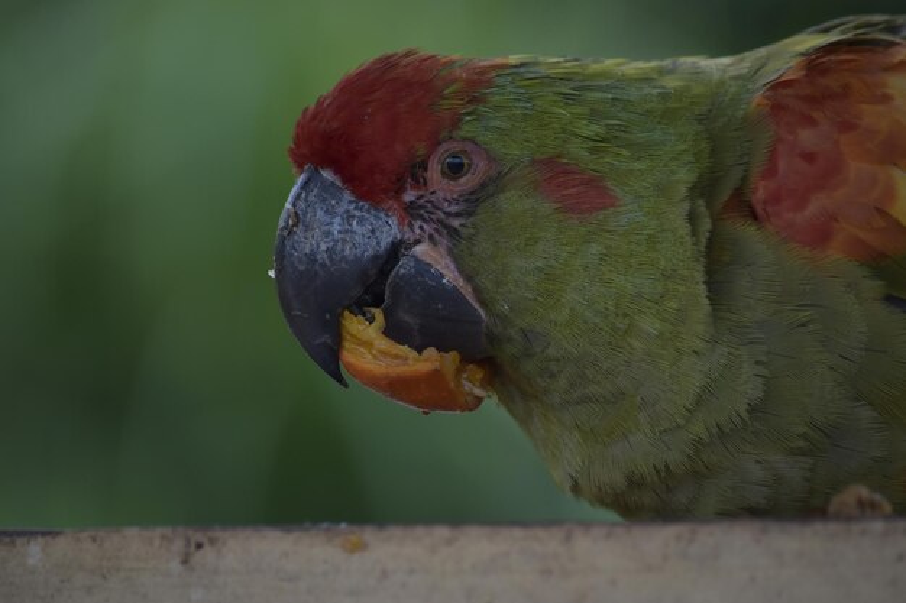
(1) distance from camera to the orange fruit piece located at [410, 369] in cm?
Solution: 40.6
(2) Could you estimate how far the spot at [851, 334] is from the camera in cm?
Solution: 39.0
(3) Estimate the camera's range to the spot at [766, 469]. (in cm)
Solution: 39.4
(4) Along the viewing direction, how far away is the spot at [652, 421] in cm?
Solution: 39.9
(5) From the camera, how far is the spot at [388, 324] in cm?
Solution: 40.1
(6) If I drew a straight line from the spot at [652, 421] to the orange fruit piece located at [410, 369], how long would it be in cm?
Solution: 5.2
